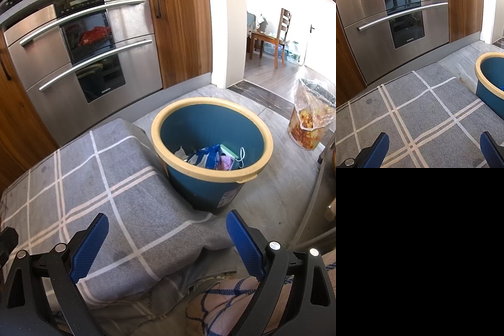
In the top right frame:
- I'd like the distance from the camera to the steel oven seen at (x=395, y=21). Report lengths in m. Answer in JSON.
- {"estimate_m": 0.585}
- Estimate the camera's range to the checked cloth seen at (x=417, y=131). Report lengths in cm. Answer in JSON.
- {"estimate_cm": 30.2}
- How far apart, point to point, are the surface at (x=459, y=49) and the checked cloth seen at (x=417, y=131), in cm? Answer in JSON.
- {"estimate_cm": 85.7}
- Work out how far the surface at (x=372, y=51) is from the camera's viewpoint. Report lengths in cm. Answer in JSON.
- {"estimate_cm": 59.4}
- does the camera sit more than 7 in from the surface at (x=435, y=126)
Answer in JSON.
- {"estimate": true}
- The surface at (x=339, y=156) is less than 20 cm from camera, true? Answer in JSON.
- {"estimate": false}
